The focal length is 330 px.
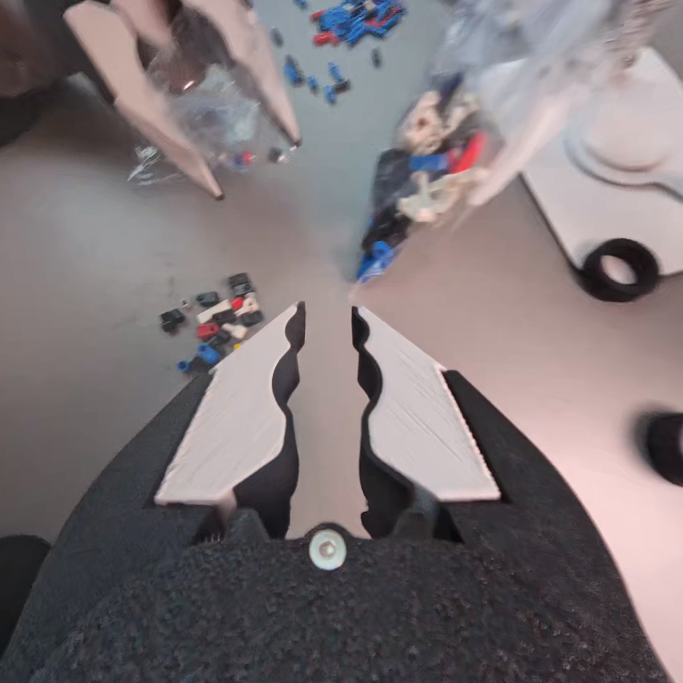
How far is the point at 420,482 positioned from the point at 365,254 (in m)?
0.193

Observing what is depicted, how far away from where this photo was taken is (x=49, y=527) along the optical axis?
192mm

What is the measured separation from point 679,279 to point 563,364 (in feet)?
0.366

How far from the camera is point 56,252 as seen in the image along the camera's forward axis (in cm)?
24.7

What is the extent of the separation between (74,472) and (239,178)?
243mm

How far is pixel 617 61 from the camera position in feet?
0.337

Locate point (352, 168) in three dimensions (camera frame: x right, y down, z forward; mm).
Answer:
(9, -145, 271)

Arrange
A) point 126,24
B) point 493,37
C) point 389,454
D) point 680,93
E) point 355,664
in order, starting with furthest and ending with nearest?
point 680,93 > point 493,37 > point 126,24 > point 389,454 > point 355,664

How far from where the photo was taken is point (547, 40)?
0.141 meters

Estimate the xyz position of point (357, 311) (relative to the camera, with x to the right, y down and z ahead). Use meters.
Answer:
(0.006, -0.012, 0.128)

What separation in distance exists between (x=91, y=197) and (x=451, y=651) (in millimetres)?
350

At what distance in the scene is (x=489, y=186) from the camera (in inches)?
5.38

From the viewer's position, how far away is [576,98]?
0.365ft

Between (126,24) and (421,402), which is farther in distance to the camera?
(126,24)

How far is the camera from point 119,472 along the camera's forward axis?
0.066m

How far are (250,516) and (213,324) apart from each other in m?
0.187

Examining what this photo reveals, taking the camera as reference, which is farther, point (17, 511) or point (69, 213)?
point (69, 213)

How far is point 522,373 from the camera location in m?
0.221

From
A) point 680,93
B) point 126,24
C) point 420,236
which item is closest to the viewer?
point 126,24

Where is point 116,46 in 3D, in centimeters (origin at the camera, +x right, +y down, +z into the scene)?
(-11.3, -14.8, 15.9)

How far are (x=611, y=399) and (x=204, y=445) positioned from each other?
0.250 metres

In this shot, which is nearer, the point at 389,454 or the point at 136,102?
the point at 389,454

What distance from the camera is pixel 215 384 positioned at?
0.089 meters
